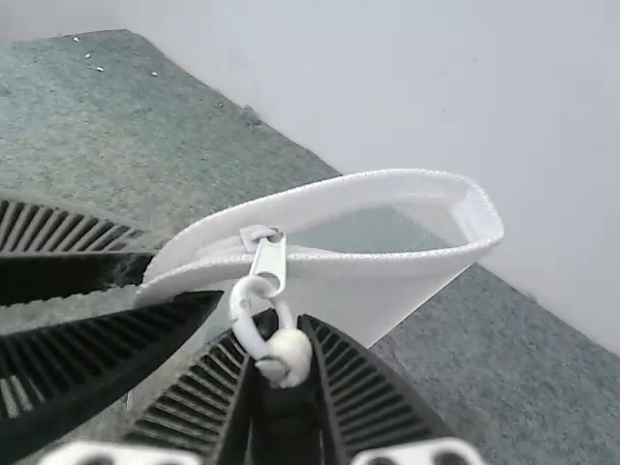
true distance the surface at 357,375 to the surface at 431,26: 37.8 centimetres.
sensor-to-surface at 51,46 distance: 52.1 centimetres.
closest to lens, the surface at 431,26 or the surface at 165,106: The surface at 431,26.
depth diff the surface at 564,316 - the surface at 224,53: -9.4 centimetres.
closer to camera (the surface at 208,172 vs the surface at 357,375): The surface at 357,375.
